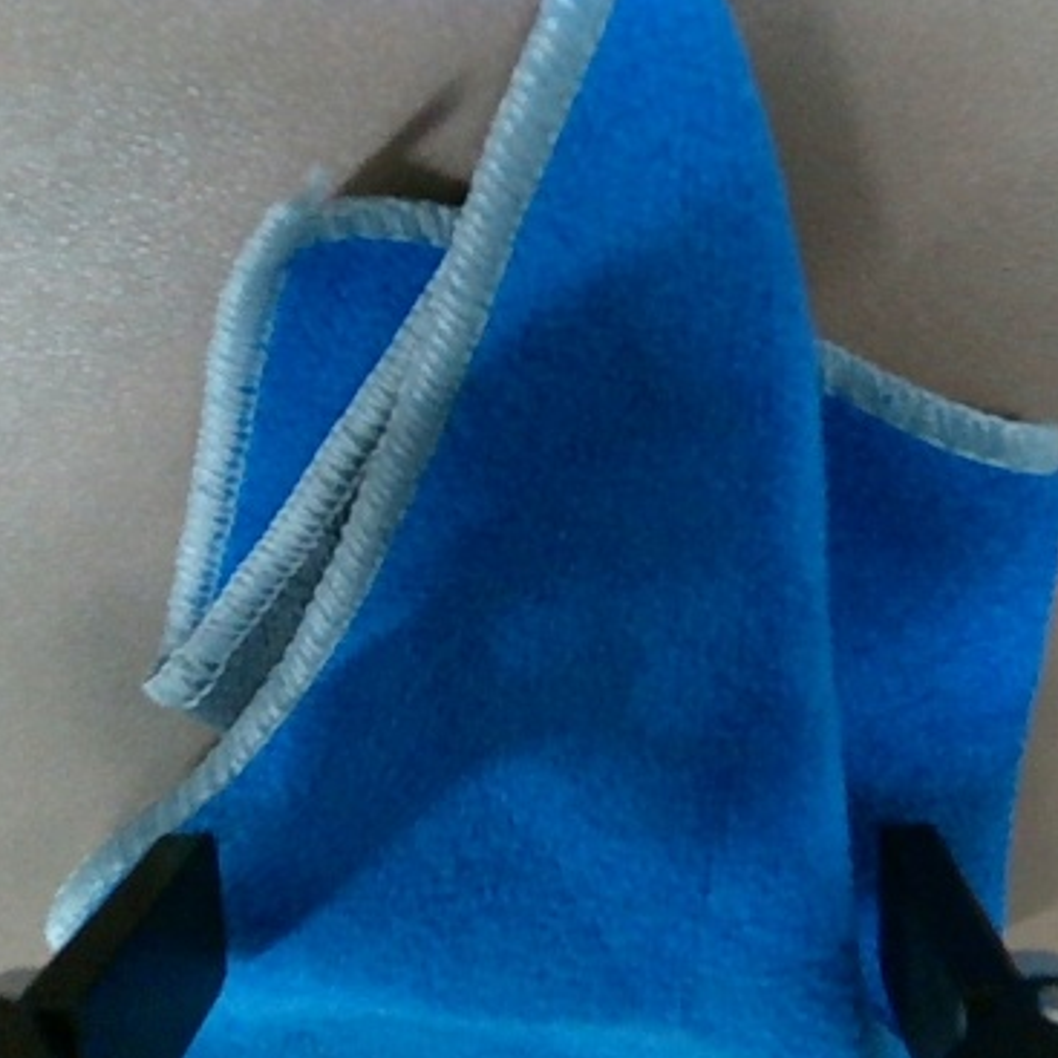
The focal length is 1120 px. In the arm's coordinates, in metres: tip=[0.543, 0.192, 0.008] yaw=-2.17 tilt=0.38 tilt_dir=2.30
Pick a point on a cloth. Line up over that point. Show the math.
Cloth: at (595, 598)
Where the gripper would land: (555, 843)
Error right in the picture ≈ 0.008 m
Error up in the picture ≈ 0.052 m
Picture right, in the arm's axes = (cos(yaw), sin(yaw)) = (cos(-2.17), sin(-2.17)) = (-0.564, -0.826)
Picture up, in the arm's axes = (-sin(yaw), cos(yaw)) = (0.826, -0.564)
Move = error right * picture right + error up * picture up = 0.008 * (-0.564, -0.826) + 0.052 * (0.826, -0.564) = (0.038, -0.036) m
New position = tip + move = (0.543, 0.192) + (0.038, -0.036) = (0.581, 0.156) m
Distance to move = sqrt(0.038^2 + (-0.036)^2) = 0.052 m
Lined up already (within 0.02 m)? 0.052 >= 0.02, so no
